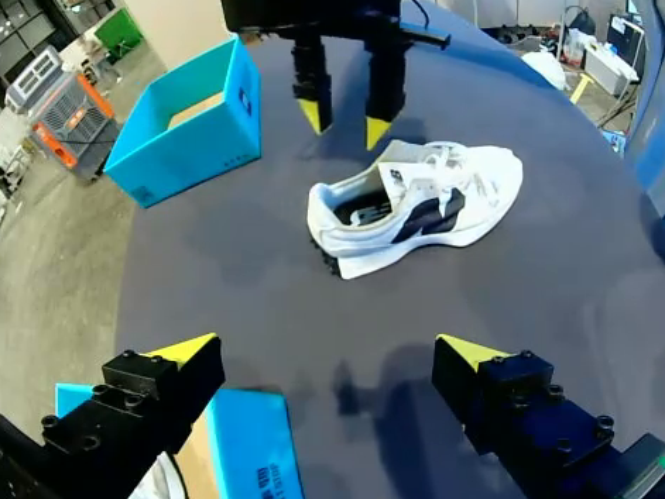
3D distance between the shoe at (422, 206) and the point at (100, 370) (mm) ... 2016
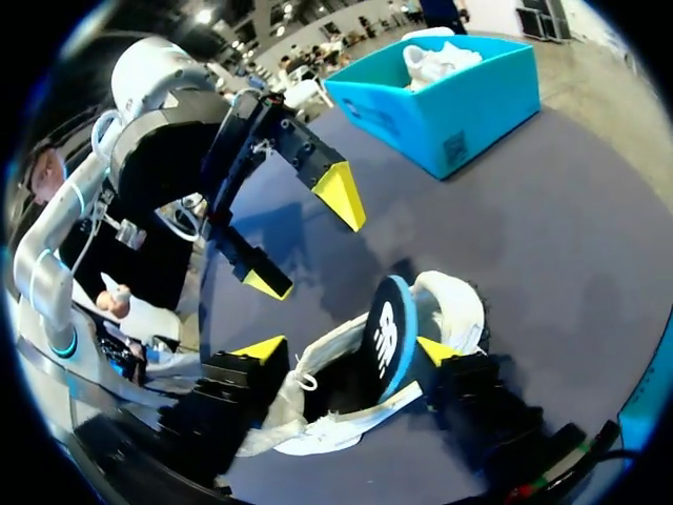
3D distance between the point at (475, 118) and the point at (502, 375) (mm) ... 310
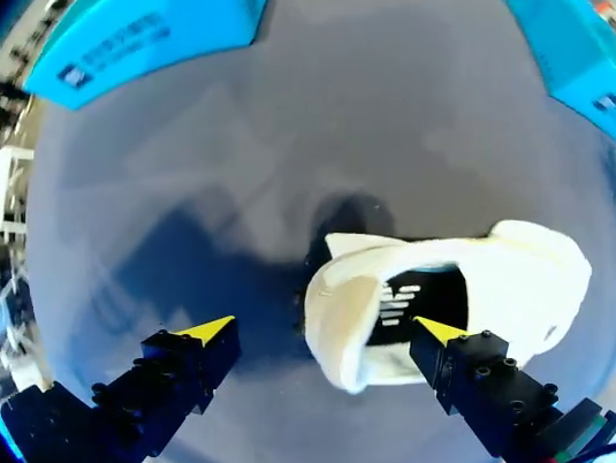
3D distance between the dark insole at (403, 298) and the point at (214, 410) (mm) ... 246
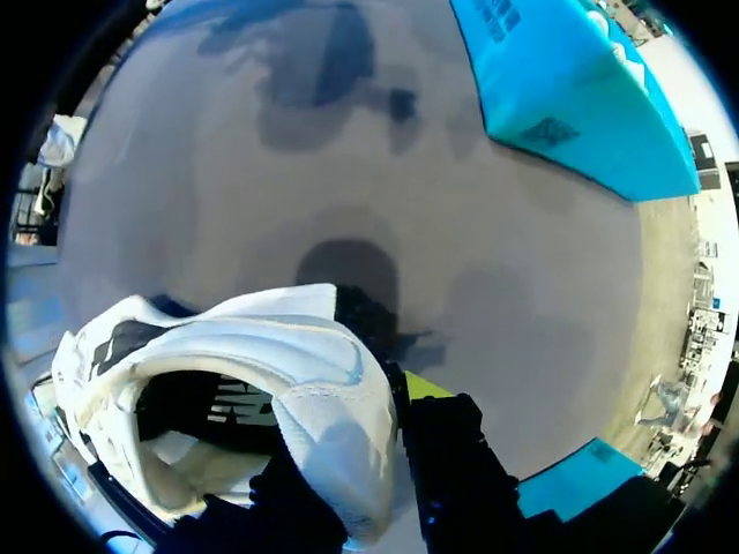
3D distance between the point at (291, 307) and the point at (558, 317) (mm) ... 232
